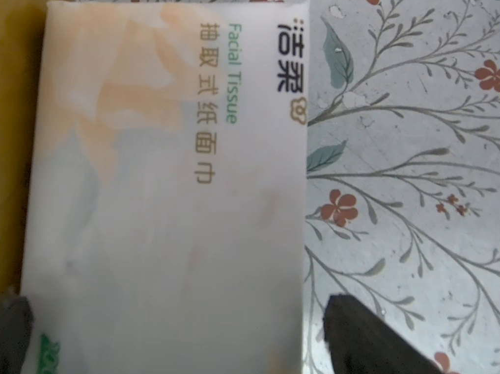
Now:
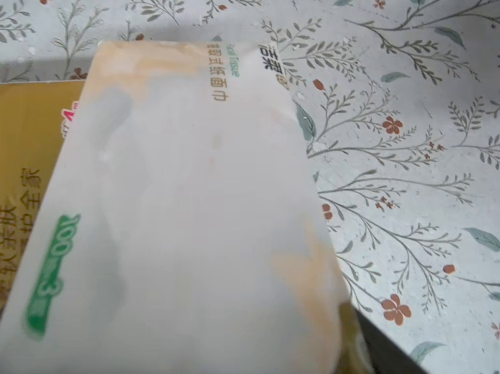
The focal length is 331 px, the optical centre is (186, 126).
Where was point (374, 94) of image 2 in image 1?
[469, 19]
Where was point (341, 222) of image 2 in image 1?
[371, 226]
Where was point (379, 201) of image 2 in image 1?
[445, 201]
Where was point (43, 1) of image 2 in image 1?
out of view
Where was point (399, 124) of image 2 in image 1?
out of view
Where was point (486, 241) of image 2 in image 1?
out of view
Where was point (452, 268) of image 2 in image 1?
out of view
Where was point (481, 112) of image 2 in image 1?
out of view
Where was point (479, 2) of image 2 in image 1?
out of view
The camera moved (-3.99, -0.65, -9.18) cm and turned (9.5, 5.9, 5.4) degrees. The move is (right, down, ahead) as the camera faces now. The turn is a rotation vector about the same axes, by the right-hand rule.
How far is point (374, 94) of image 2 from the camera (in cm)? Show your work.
Match in image 1: (469, 19)
Lens distortion: small, but non-square pixels can throw off triangulation
Depth by eye ≈ 26.1 cm
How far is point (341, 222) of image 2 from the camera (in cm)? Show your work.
Match in image 1: (371, 226)
Lens distortion: small, but non-square pixels can throw off triangulation
Depth by eye ≈ 23.6 cm
